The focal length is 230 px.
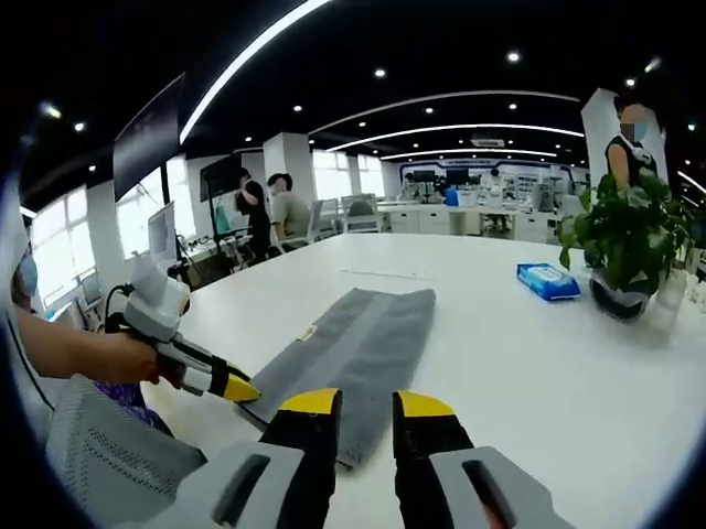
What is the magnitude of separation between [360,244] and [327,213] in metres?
2.18

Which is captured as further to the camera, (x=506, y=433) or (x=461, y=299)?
(x=461, y=299)

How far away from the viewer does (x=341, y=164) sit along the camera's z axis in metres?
5.50

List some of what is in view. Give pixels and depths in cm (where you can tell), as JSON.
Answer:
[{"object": "towel", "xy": [359, 342], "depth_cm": 33.6}, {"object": "plant", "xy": [623, 226]}]

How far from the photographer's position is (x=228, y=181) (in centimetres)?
156.1

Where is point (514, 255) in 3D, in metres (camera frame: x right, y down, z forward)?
(0.546, -0.103, 0.712)

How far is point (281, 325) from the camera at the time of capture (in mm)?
437

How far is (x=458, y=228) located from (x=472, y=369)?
3.04 meters

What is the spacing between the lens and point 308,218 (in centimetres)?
208.0

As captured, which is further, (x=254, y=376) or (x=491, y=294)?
(x=491, y=294)

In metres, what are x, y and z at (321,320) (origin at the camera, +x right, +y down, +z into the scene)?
(-0.073, 0.065, 0.407)

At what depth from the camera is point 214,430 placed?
19.6 centimetres

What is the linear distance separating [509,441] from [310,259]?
87.9cm

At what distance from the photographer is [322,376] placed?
0.904ft

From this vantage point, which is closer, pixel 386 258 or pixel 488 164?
pixel 386 258

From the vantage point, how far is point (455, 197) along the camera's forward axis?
2993mm

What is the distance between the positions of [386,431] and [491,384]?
0.14m

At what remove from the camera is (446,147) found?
208.40 inches
